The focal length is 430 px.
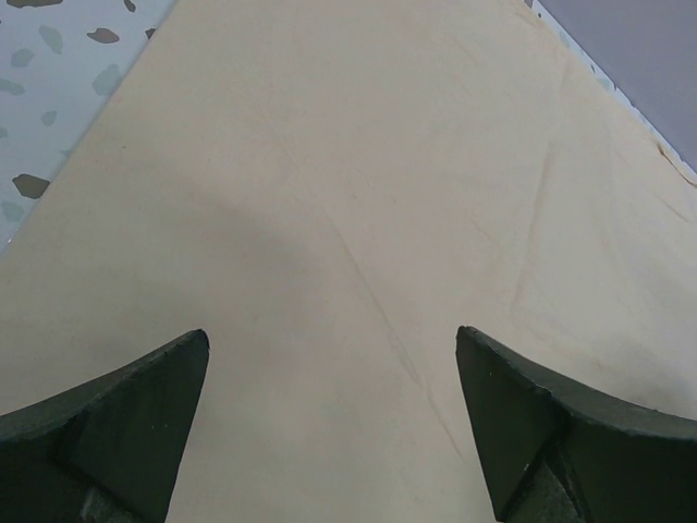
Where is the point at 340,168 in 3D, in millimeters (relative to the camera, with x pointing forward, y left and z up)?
(279, 10, 63)

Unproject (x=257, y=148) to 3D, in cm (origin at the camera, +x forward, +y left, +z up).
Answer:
(25.3, 5.9, 6.9)

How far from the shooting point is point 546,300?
35.5cm

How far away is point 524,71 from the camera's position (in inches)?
15.69

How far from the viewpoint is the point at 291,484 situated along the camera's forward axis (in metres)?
0.227

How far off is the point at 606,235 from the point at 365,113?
28.0cm

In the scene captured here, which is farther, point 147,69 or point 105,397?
point 147,69

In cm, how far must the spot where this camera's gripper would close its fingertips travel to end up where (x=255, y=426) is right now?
10.6

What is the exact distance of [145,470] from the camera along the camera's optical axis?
3.99 inches

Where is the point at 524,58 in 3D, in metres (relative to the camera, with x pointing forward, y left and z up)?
(0.402, -0.161, 0.198)

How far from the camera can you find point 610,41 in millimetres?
454

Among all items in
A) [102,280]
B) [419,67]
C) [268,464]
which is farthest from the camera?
[419,67]

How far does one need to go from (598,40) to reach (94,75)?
19.23 inches

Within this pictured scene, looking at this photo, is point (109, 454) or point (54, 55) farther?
point (54, 55)

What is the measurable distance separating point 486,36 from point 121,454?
0.416 meters

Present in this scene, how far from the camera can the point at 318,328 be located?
0.251 metres

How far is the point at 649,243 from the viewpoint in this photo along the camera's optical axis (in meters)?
0.456

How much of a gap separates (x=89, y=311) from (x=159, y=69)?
0.447 feet

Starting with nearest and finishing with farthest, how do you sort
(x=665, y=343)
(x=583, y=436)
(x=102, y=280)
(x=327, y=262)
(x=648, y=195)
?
(x=583, y=436)
(x=102, y=280)
(x=327, y=262)
(x=665, y=343)
(x=648, y=195)

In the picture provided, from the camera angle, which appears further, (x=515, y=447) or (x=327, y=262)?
(x=327, y=262)

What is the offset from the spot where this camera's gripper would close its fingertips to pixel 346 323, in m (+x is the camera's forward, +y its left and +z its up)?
(0.112, -0.003, -0.011)

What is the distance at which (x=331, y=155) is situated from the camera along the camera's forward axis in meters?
0.278

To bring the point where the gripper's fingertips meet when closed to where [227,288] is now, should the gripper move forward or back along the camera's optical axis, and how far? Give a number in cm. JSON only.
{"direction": "forward", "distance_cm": 8.1}

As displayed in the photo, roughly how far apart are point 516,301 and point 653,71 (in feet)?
1.122

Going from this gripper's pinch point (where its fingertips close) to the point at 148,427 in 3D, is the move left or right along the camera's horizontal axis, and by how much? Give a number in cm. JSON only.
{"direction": "left", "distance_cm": 4.3}

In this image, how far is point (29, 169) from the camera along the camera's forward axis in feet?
0.642

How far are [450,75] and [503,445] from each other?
1.042ft
